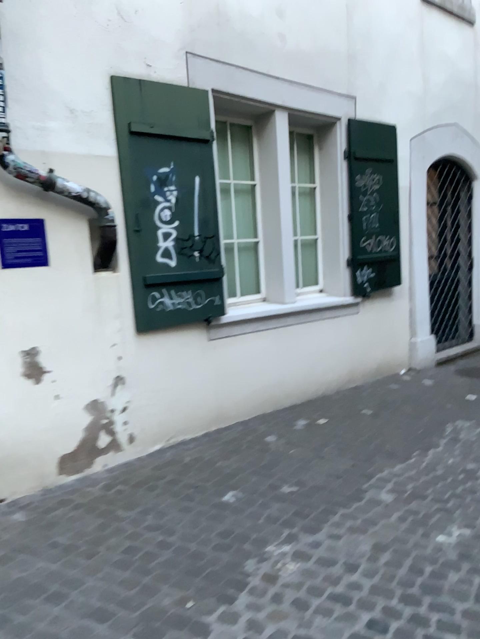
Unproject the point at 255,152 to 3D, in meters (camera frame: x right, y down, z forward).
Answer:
(0.14, -1.41, 4.68)

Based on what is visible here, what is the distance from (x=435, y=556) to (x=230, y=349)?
2.29 meters

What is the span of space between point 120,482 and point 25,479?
545 millimetres

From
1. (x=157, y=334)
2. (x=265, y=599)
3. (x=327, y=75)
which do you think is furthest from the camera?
(x=327, y=75)

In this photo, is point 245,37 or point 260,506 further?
point 245,37

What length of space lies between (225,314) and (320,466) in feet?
4.67

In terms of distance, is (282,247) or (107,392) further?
(282,247)

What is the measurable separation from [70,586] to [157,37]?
3.36m

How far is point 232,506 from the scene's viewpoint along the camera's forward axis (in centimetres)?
286

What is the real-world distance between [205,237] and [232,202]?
0.89 meters

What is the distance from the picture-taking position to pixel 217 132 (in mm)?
4602

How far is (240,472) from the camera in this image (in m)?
3.31

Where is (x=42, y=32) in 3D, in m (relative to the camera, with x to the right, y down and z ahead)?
(-1.15, -1.64, 3.12)

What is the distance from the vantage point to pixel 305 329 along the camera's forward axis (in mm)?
4898

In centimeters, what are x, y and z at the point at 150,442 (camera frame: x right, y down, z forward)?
(-62, 91, 374)

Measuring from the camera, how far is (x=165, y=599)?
2.10 m

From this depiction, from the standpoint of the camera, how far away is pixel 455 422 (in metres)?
4.16

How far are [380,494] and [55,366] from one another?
203 centimetres

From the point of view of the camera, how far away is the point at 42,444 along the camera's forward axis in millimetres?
3182

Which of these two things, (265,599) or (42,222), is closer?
(265,599)

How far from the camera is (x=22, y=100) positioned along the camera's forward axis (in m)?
3.04

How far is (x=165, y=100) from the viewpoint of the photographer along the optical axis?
3688mm

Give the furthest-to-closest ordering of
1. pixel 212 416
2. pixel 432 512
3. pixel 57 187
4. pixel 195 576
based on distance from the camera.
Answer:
pixel 212 416 > pixel 57 187 > pixel 432 512 > pixel 195 576
